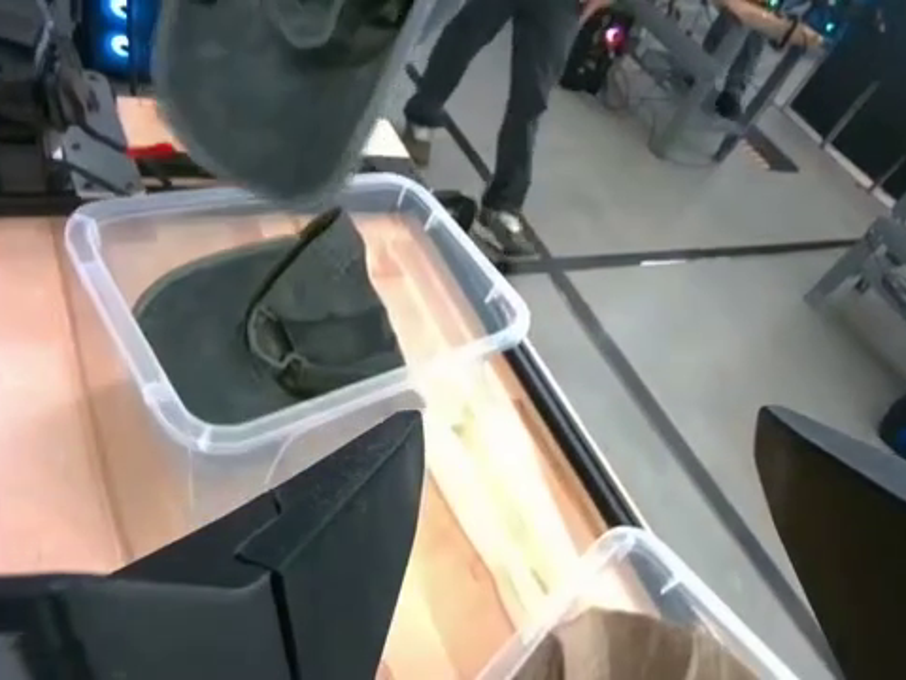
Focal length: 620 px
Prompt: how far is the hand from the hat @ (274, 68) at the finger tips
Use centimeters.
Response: 26.1

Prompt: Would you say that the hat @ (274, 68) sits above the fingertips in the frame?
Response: yes

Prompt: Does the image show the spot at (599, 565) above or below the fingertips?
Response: below

